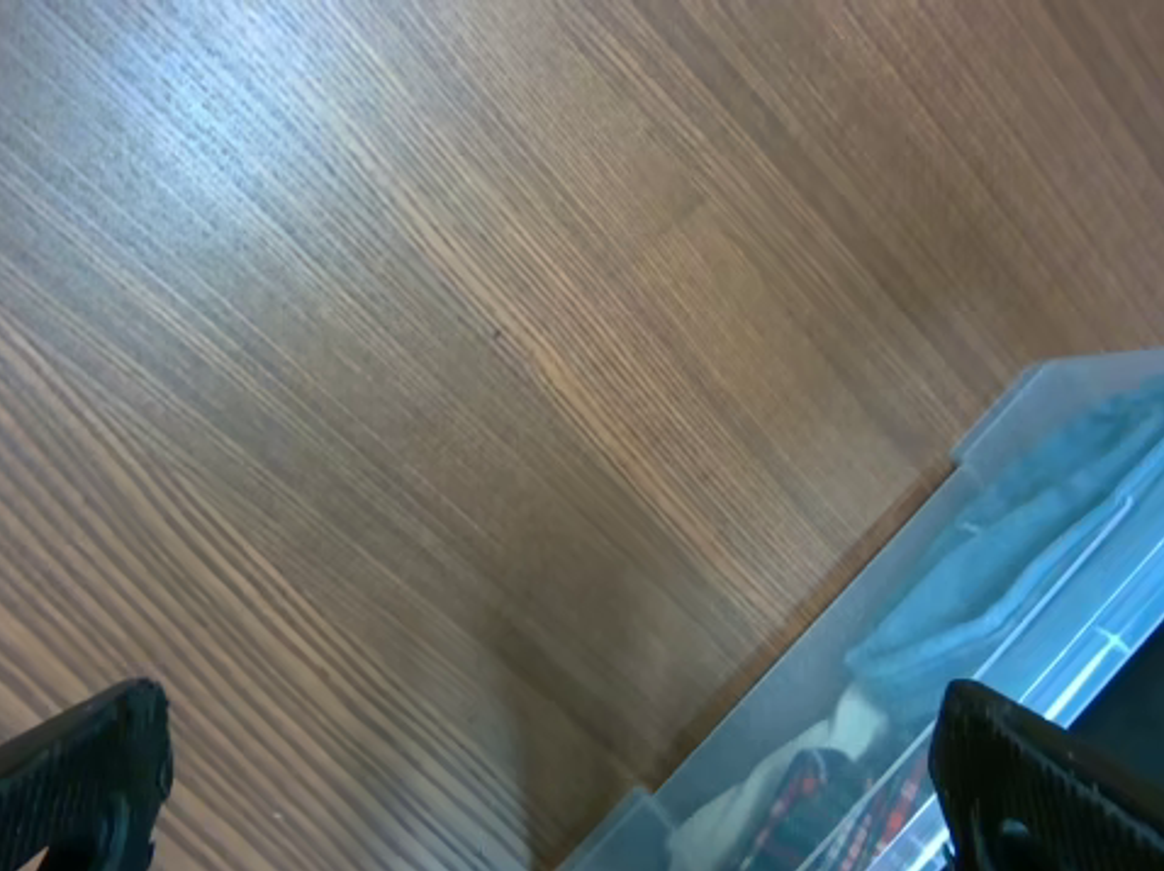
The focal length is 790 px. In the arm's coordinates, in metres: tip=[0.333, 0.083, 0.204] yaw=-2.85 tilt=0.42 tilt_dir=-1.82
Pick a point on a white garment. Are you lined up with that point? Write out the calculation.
White garment: pixel (704, 840)
Going straight down, the gripper lands at: (428, 472)
Offset right in the picture ~ 0.103 m
Offset up in the picture ~ -0.143 m
Picture right, in the arm's axes = (cos(yaw), sin(yaw)) = (cos(-2.85), sin(-2.85)) = (-0.958, -0.287)
Picture up, in the arm's axes = (-sin(yaw), cos(yaw)) = (0.287, -0.958)
Move = offset right * picture right + offset up * picture up = 0.103 * (-0.958, -0.287) + (-0.143) * (0.287, -0.958) = (-0.140, 0.107) m
Target = tip + move = (0.333, 0.083) + (-0.140, 0.107) = (0.193, 0.190) m
Length of the move = sqrt((-0.140)**2 + 0.107**2) = 0.176 m
Lined up (within 0.02 m)? 0.176 >= 0.02, so no
